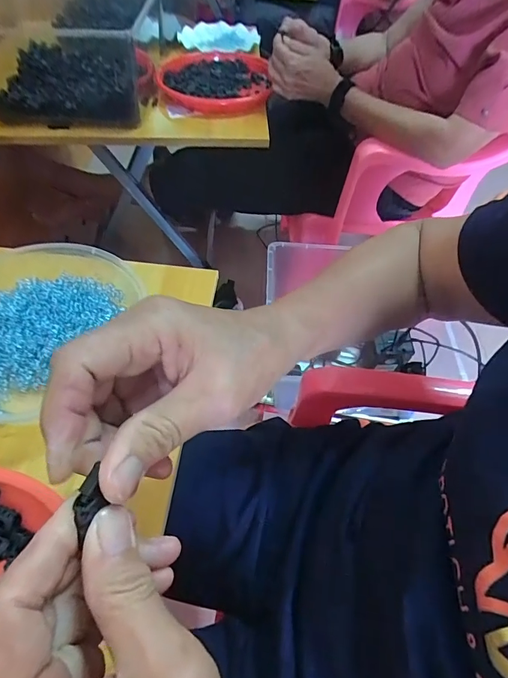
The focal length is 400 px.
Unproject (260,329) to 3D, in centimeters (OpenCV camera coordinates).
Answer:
(0.3, -0.5, 21.1)

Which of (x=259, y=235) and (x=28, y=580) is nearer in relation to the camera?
(x=28, y=580)

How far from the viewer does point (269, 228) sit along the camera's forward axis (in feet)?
4.156

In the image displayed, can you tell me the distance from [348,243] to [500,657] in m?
0.818

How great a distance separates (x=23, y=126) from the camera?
0.696 metres

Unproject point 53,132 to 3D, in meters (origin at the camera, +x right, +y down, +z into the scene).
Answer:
(-0.341, -0.351, 0.686)

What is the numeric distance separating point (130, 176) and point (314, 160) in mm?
423

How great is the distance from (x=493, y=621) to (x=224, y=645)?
318 mm

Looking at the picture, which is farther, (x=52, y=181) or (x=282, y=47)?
(x=52, y=181)

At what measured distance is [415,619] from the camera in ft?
0.745

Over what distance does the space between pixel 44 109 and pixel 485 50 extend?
68.5 cm

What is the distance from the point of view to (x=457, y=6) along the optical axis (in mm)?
638

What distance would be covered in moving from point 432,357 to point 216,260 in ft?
3.034

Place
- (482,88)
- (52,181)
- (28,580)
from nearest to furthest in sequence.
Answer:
1. (28,580)
2. (482,88)
3. (52,181)

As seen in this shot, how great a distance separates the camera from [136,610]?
0.453 ft

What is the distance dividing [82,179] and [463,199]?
38.86 inches

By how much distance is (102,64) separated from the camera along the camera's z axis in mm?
813

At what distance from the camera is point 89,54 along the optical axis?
812 mm

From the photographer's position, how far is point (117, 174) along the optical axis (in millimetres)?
910

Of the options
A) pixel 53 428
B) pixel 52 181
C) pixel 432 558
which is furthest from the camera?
pixel 52 181

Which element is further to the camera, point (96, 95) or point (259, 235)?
point (259, 235)

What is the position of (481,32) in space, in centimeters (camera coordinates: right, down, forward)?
(33.3, -44.7, 58.9)

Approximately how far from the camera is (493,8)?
58.1cm
